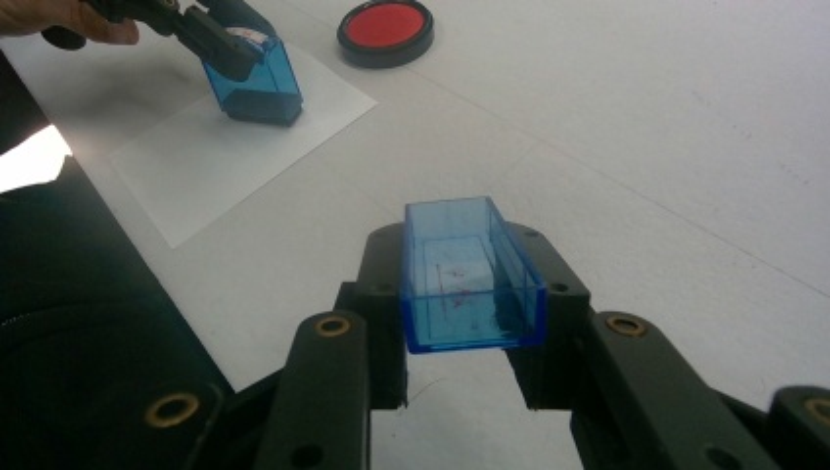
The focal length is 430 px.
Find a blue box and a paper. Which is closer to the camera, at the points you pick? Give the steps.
Blue box: pixel (488, 320), depth ~ 7.8 cm
Paper: pixel (196, 163), depth ~ 26.2 cm
Comparison: 7.8 < 26.2
Closer: blue box
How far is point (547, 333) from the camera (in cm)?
7.6
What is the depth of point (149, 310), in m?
0.209
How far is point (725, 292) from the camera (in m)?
0.180
